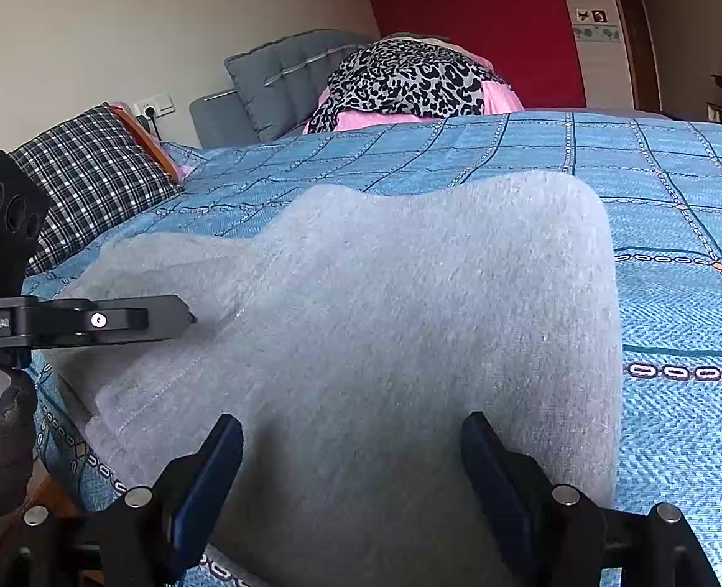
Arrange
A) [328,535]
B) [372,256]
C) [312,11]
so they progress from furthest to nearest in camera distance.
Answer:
[312,11], [372,256], [328,535]

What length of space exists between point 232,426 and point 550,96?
375.1 cm

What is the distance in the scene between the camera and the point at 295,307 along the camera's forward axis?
0.653 feet

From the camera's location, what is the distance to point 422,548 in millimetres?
92

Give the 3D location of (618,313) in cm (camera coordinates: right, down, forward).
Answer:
(10.3, 0.6, 12.7)

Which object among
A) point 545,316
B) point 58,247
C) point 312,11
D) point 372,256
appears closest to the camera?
point 545,316

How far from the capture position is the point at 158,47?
1182mm

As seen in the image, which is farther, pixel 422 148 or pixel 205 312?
pixel 422 148

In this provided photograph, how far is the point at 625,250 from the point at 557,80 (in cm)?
353.4

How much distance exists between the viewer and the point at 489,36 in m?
2.795

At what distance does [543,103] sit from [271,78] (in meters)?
2.652

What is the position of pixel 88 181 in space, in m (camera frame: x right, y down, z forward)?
(-0.591, -0.259, 0.657)

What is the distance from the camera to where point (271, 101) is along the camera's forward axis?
4.827 feet

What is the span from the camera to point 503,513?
74 millimetres

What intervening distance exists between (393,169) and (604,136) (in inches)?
14.99

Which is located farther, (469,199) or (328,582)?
(469,199)

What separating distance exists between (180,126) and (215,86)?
319 millimetres

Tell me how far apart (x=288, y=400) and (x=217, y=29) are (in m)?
2.002

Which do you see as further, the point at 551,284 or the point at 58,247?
the point at 58,247

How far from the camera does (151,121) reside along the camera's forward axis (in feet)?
3.975

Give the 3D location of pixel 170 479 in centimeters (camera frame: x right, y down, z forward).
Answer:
(-4.6, 4.4, 7.5)

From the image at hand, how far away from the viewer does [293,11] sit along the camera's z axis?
1.989m

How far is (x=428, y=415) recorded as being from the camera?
12.8cm
